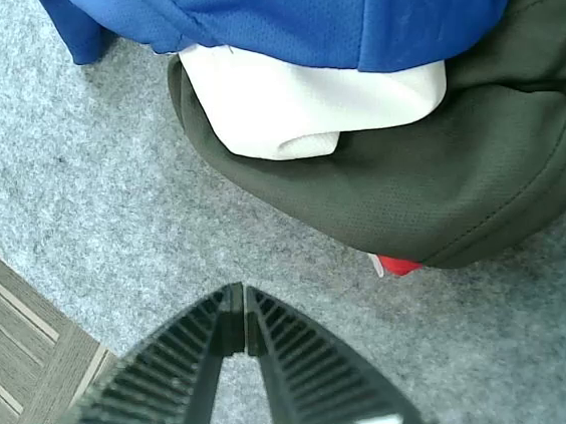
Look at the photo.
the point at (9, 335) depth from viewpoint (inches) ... 46.7
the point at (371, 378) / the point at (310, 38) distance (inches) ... 3.7
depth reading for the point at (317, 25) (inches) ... 5.1
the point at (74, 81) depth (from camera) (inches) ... 10.4
